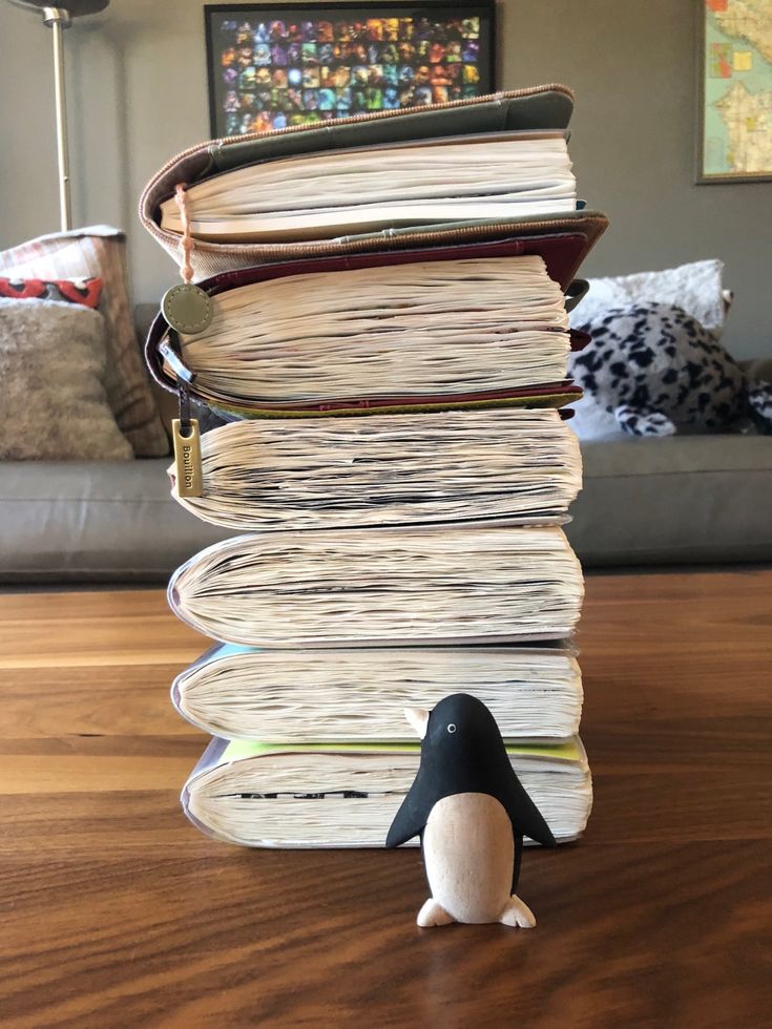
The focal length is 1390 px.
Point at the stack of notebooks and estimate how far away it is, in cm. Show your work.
Pixel: (377, 454)
Opposite edges: (356, 842), (393, 112)
Size in the image = sqrt((393 - 356)^2 + (842 - 112)^2) = 731 px
True size: about 19.7 cm
Distance from the camera = focal length * true size / size in the image = 1390 * 19.7 / 731 = 37.5 cm
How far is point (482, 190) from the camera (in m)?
0.382
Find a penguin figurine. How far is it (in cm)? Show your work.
Pixel: (467, 817)
Opposite edges: (453, 695), (482, 922)
Size in the image = sqrt((482 - 453)^2 + (922 - 695)^2) = 229 px
True size: about 5.4 cm
Distance from the camera = focal length * true size / size in the image = 1390 * 5.4 / 229 = 32.8 cm
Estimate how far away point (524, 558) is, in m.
0.374
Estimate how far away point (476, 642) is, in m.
0.376
